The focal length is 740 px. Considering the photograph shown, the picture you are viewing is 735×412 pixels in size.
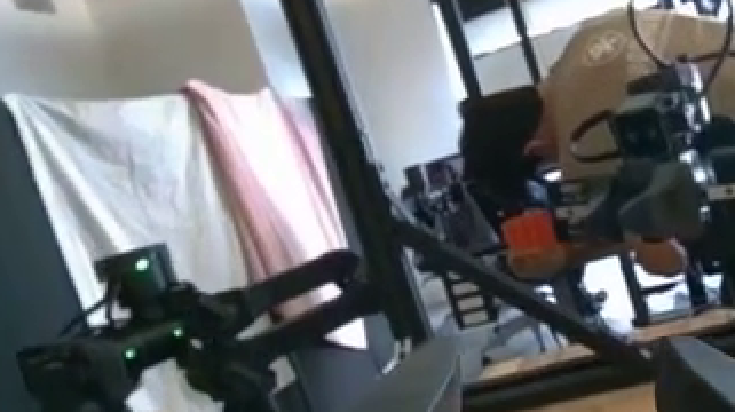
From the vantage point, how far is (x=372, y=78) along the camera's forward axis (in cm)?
415.5

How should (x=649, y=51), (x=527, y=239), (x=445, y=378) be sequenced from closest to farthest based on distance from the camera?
(x=445, y=378)
(x=527, y=239)
(x=649, y=51)

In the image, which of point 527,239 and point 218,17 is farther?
point 218,17

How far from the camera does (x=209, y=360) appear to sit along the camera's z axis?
3.066ft

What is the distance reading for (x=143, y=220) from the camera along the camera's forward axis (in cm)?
348.9

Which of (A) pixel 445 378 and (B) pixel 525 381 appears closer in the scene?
(A) pixel 445 378

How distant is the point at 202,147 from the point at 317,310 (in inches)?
119.86

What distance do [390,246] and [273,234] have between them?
3042mm

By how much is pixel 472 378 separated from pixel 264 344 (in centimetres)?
26.0

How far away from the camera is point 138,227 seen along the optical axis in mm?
3455

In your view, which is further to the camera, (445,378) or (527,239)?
(527,239)

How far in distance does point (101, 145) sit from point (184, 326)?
8.933ft

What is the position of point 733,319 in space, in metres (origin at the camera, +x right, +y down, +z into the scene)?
(0.404, 0.125, 0.762)

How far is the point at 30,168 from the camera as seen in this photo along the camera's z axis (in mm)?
3053

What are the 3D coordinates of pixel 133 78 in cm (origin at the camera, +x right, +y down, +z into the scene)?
(-122.1, -67.6, 434.2)

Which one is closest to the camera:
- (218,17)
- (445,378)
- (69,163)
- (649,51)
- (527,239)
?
(445,378)

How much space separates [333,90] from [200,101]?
3157mm

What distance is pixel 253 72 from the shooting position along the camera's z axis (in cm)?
409.9

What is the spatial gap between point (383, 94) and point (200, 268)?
1.334m

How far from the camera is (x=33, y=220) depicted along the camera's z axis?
9.500ft

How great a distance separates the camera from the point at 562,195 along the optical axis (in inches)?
24.94

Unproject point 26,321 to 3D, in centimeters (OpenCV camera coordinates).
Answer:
(-107.5, 37.8, 261.0)

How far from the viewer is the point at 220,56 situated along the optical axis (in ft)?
13.634
